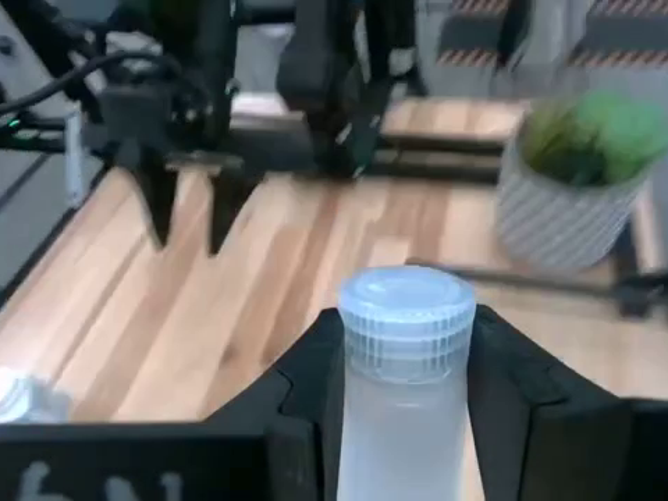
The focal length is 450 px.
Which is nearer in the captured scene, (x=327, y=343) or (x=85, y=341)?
(x=327, y=343)

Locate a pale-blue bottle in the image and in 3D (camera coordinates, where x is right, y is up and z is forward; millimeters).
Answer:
(404, 376), at (14, -25, 90)

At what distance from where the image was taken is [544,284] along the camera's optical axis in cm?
49.1

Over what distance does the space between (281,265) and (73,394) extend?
270 mm

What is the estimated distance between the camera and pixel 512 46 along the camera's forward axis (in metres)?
1.20

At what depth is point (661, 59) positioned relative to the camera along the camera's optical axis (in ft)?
6.96

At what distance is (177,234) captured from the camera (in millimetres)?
631

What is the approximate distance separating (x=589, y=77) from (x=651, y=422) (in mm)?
2529

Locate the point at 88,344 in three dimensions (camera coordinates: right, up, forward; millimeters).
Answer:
(-288, -110, 535)

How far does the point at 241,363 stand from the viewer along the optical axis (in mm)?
491

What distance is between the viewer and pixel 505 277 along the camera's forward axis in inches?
19.86

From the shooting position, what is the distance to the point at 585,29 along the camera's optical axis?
90.59 inches

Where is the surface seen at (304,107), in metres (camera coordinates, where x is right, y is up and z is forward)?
(-0.035, 0.169, 0.538)

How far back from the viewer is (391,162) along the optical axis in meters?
0.64

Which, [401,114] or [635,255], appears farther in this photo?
[401,114]

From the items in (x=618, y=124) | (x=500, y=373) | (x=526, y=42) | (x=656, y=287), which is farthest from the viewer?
(x=526, y=42)

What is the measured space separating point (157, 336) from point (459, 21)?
2454 millimetres

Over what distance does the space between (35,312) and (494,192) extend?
2.005 feet
